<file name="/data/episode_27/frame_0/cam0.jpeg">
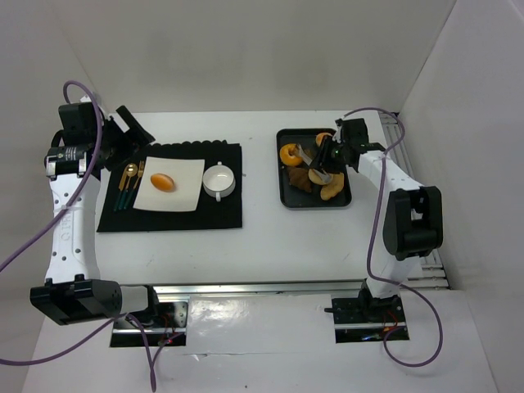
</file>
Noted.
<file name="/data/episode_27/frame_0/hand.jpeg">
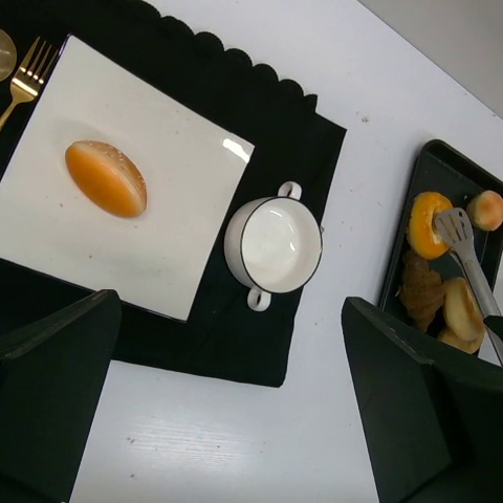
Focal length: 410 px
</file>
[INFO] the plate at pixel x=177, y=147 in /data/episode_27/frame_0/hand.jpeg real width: 210 mm
